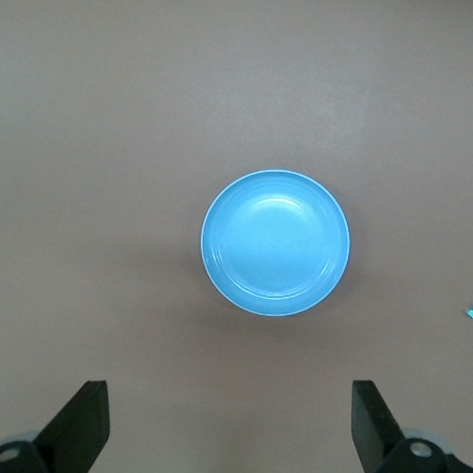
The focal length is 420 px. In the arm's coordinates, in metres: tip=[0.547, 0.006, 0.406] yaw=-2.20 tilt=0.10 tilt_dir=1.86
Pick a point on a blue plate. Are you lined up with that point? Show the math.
Blue plate: at (273, 229)
Spot straight below the gripper: (268, 228)
Offset right in the image ≈ 0.007 m
Offset up in the image ≈ -0.001 m
Image right, in the arm's axes = (cos(yaw), sin(yaw)) = (cos(-2.20), sin(-2.20)) = (-0.589, -0.808)
Image up, in the arm's axes = (-sin(yaw), cos(yaw)) = (0.808, -0.589)
Move = offset right × image right + offset up × image up = 0.007 × (-0.589, -0.808) + (-0.001) × (0.808, -0.589) = (-0.005, -0.005) m
New position = tip + move = (0.547, 0.006) + (-0.005, -0.005) = (0.542, 0.001) m
Length of the move = √((-0.005)² + (-0.005)²) = 0.007 m
Lined up (within 0.02 m)? 0.007 < 0.02, so yes
